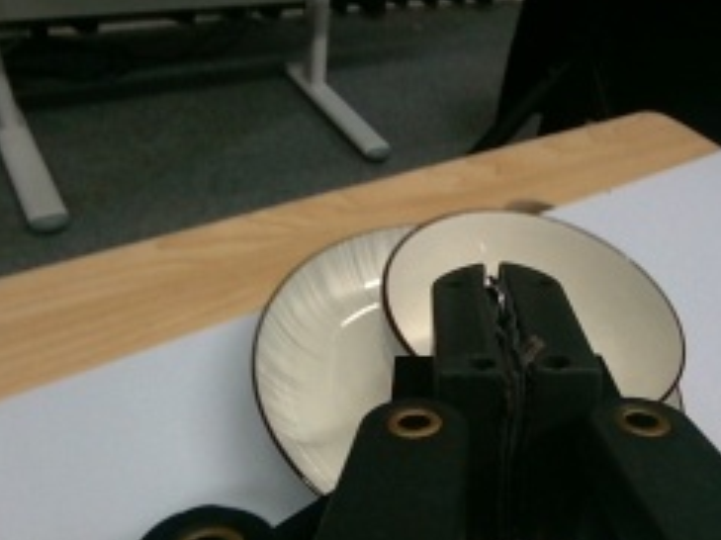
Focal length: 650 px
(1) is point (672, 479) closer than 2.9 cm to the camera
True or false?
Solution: false
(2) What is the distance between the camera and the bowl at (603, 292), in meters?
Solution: 0.264 m
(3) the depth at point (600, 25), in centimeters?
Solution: 127.9 cm
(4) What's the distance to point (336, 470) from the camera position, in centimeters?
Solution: 24.0 cm
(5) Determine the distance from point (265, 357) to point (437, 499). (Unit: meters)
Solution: 0.207 m
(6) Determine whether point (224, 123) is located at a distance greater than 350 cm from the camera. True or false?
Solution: false
